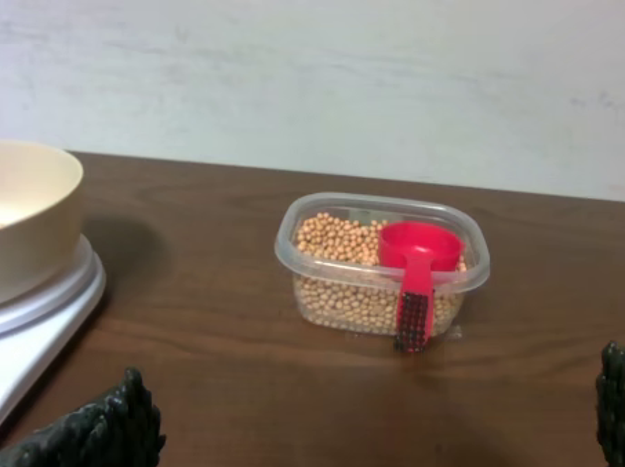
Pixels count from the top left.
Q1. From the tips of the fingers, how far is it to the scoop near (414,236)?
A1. 27.5 centimetres

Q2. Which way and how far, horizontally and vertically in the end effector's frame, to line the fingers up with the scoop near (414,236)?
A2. 4.0 centimetres right, 7.3 centimetres down

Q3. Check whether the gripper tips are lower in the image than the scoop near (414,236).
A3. yes

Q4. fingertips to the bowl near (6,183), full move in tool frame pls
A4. 28.8 centimetres left, 3.1 centimetres down, 27.0 centimetres forward

